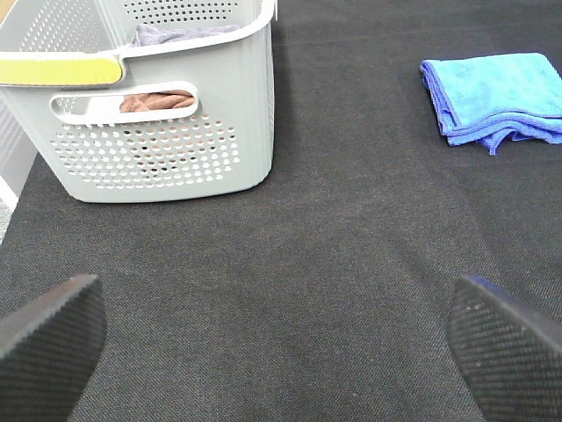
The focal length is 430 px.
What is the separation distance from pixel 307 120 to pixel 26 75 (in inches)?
11.40

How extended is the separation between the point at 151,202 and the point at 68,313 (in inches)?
13.87

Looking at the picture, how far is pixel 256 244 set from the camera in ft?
1.307

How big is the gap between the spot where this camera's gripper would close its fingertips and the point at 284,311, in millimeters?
245

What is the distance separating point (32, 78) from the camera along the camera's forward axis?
1.004 ft

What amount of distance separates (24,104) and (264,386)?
0.279 meters

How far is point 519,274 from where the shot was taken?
36.2cm

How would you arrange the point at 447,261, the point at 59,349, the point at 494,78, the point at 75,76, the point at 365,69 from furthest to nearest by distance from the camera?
the point at 365,69, the point at 494,78, the point at 447,261, the point at 75,76, the point at 59,349

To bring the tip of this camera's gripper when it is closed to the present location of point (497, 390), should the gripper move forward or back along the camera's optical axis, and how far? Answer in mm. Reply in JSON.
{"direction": "back", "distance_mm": 20}

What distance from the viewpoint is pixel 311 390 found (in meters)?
0.316

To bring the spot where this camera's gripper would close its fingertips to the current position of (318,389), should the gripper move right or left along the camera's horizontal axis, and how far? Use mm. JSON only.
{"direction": "right", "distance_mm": 28}

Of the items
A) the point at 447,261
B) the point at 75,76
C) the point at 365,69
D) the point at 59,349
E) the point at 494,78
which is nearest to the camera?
the point at 59,349

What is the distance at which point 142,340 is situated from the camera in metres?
0.350

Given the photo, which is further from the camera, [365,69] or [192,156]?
[365,69]

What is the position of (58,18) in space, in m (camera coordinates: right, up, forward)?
(-0.233, 0.182, 0.461)

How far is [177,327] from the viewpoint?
355 mm

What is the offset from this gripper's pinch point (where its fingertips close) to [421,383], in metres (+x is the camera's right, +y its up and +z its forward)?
(0.102, -0.105, 0.192)

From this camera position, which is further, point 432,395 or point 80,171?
point 80,171

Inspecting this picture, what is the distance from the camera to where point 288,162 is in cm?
46.3

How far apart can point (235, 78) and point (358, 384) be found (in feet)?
0.795

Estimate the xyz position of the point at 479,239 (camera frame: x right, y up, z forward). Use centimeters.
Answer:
(17.8, -4.2, 38.7)

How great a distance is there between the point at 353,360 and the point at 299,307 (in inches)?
2.30

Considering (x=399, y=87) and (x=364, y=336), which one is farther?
(x=399, y=87)

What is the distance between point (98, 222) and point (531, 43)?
0.572m

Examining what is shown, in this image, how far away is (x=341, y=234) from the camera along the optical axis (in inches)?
15.73

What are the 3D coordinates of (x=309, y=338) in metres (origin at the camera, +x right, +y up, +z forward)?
(0.024, -0.115, 0.340)

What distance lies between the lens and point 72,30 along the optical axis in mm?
492
